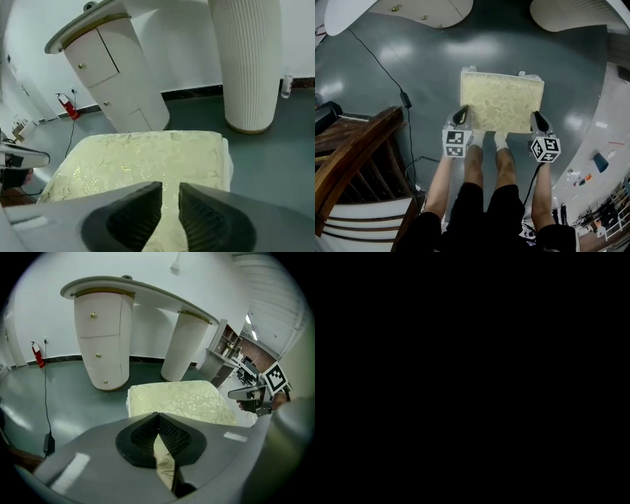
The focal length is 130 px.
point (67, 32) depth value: 390 mm.
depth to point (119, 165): 194 mm.
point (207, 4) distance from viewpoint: 573 mm.
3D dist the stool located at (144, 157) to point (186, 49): 906 mm.
